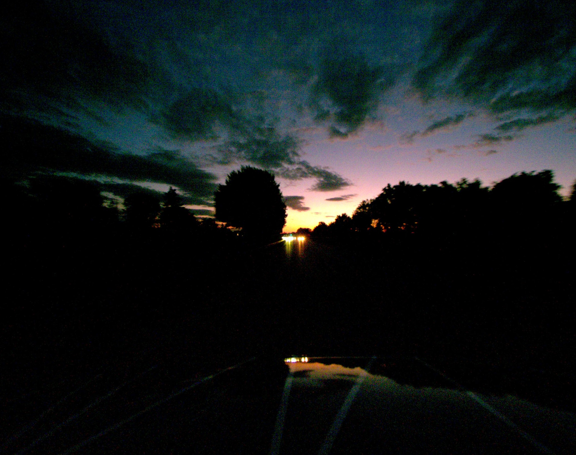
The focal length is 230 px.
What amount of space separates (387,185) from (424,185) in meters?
11.2

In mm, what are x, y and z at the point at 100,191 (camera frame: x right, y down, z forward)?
(-31427, -6100, 41364)

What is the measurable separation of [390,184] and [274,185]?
1100 inches

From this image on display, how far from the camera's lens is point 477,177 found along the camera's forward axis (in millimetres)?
28345

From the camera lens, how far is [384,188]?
51151mm

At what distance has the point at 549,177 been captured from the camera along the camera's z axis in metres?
36.6

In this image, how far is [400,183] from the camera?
1905 inches

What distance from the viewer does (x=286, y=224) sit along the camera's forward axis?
6723cm

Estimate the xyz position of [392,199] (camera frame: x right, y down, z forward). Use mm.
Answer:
(21717, -5675, 47719)

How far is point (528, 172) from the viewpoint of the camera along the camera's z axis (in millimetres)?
44219

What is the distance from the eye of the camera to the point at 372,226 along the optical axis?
5996 cm

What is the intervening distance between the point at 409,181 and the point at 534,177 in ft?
63.7

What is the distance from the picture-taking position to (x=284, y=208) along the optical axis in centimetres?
5324

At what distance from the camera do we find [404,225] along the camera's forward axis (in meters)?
46.1

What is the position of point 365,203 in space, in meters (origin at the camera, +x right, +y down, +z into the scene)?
(21.42, -6.38, 63.23)

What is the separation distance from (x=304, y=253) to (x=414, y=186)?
30.3 metres
